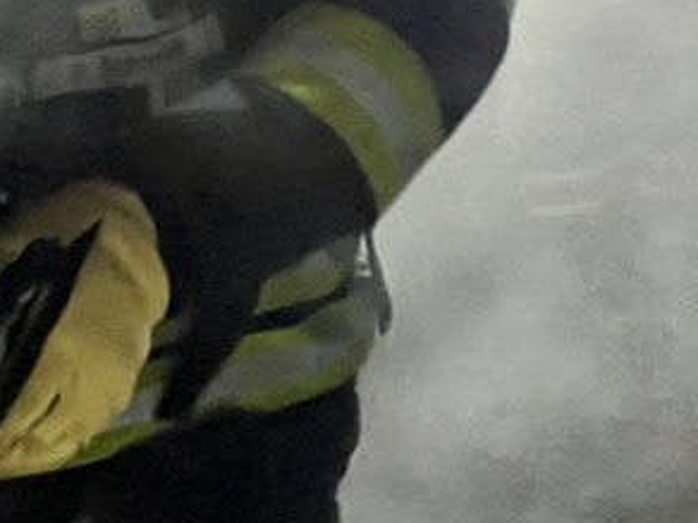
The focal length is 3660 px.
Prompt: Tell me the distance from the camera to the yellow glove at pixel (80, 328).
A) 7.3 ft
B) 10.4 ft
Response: A

